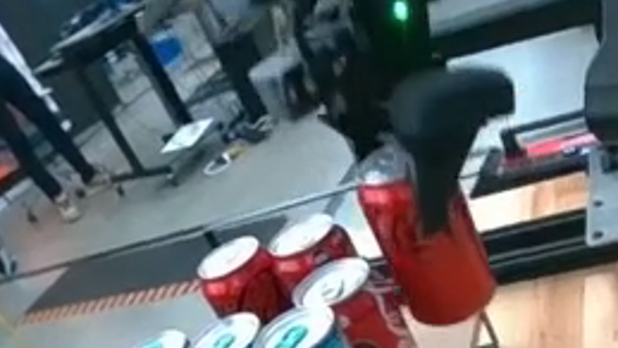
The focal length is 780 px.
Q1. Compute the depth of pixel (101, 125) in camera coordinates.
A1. Pixel (101, 125) sits about 5014 mm away.

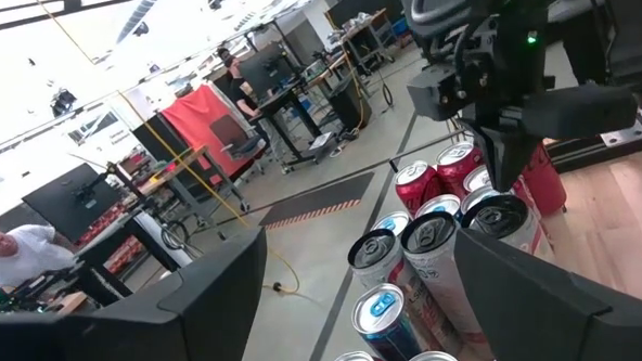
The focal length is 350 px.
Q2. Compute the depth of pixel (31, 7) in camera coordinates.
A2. Pixel (31, 7) sits about 2473 mm away.

